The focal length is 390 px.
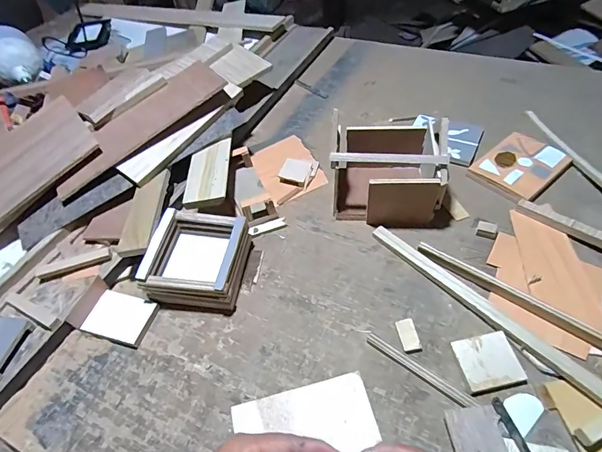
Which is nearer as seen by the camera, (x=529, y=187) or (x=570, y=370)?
(x=570, y=370)

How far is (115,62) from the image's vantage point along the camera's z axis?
3.272 ft

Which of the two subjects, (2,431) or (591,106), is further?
(591,106)

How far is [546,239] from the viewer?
0.64m

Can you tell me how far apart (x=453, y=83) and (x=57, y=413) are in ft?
3.49

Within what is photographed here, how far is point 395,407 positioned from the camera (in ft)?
1.66

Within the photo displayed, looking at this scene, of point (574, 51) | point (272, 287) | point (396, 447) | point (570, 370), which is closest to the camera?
point (396, 447)

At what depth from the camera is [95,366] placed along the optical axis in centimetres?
57.5

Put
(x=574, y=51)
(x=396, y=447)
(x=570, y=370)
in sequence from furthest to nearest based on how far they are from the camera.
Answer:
(x=574, y=51) → (x=570, y=370) → (x=396, y=447)

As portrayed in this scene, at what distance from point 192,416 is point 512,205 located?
62.4cm

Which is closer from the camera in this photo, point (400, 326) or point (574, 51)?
point (400, 326)

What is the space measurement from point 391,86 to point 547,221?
51.8 cm

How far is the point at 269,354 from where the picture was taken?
1.855 ft

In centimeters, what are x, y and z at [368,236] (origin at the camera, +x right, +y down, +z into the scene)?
(12.0, 1.9, 68.4)

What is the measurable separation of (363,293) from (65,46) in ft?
3.80

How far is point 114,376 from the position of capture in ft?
1.85

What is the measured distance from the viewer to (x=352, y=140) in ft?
2.35

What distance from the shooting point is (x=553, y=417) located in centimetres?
48.0

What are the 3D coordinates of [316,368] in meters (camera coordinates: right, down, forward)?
(0.021, 0.203, 0.549)

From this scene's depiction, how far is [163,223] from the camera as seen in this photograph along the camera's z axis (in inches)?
25.23

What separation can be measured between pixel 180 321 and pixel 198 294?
0.06 m

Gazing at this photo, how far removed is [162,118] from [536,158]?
73.0 cm

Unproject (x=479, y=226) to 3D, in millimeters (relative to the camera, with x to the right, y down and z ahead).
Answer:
(309, 2, 666)
